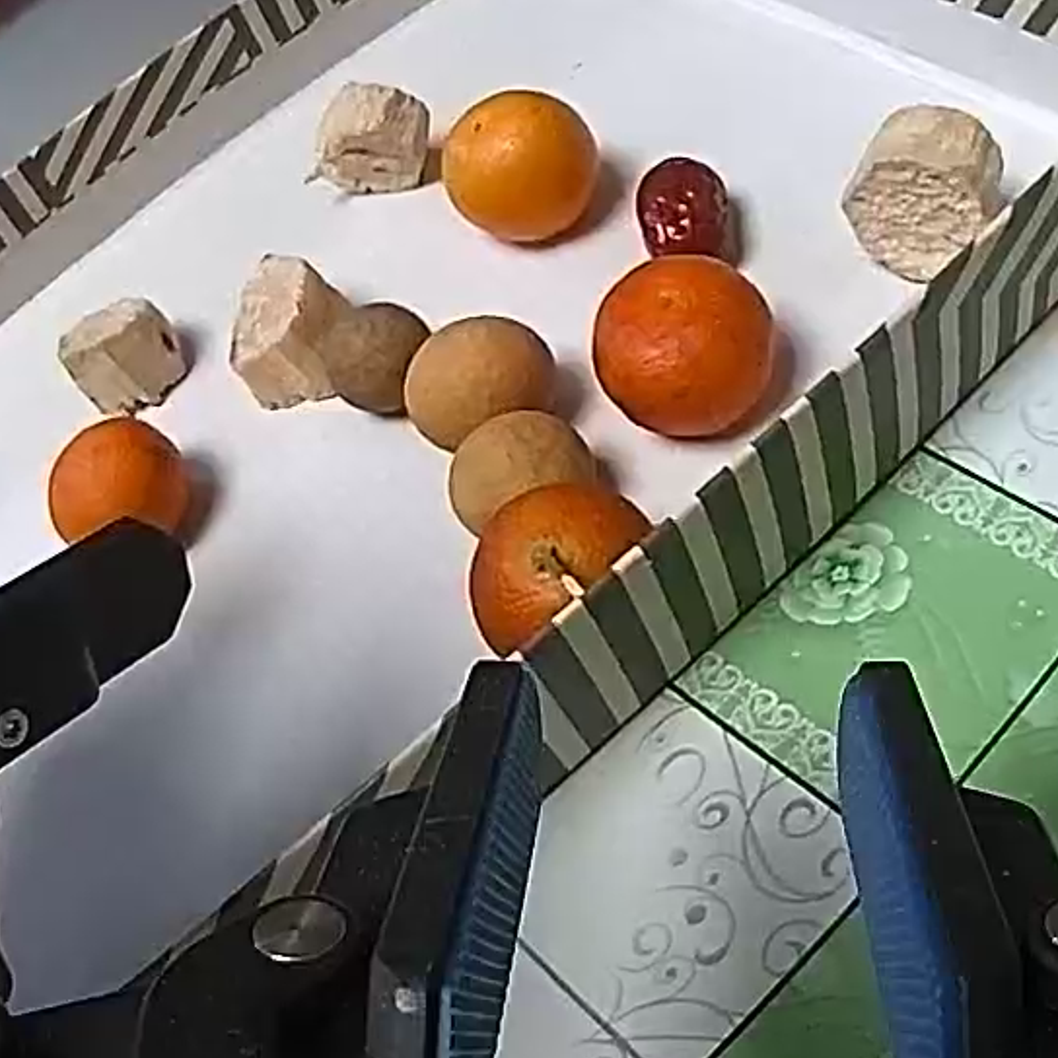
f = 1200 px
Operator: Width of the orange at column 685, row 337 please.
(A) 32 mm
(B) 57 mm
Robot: A
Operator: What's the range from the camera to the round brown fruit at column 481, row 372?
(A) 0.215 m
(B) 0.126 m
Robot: A
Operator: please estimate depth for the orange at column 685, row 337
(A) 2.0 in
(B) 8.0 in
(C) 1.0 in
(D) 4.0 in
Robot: B
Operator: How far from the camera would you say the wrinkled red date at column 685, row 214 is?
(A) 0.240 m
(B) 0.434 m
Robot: A
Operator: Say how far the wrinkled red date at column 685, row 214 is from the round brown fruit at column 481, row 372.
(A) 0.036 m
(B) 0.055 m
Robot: B
